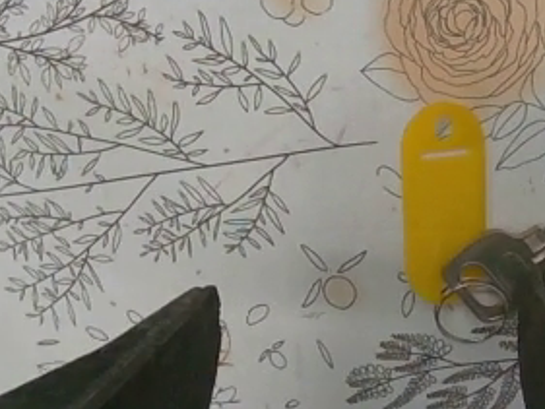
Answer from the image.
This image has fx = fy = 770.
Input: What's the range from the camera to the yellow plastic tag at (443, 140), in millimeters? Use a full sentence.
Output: In this image, the depth of the yellow plastic tag at (443, 140) is roughly 187 mm.
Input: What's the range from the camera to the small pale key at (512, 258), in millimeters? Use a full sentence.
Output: In this image, the depth of the small pale key at (512, 258) is roughly 186 mm.
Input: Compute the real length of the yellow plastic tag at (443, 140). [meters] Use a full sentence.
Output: The maximum extent of the yellow plastic tag at (443, 140) is roughly 0.040 m.
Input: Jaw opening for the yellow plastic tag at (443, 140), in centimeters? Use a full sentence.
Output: Edge to edge, the yellow plastic tag at (443, 140) spans 2.0 cm.
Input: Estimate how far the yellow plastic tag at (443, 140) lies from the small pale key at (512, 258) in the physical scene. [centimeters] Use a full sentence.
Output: The straight-line distance between the small pale key at (512, 258) and the yellow plastic tag at (443, 140) is 3.4 cm.
